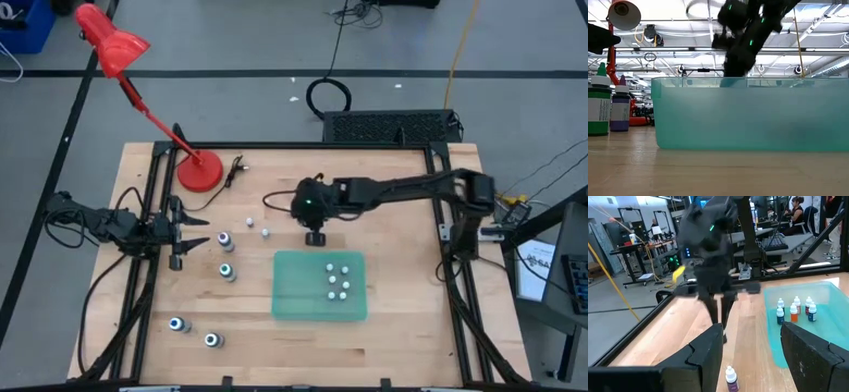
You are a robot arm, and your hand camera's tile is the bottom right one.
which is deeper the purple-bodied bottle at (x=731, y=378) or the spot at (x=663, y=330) spot at (x=663, y=330)
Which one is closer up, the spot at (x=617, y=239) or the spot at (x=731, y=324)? spot at (x=731, y=324)
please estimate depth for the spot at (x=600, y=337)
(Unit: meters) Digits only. 2.471
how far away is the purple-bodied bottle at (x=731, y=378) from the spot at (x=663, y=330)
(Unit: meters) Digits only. 0.321
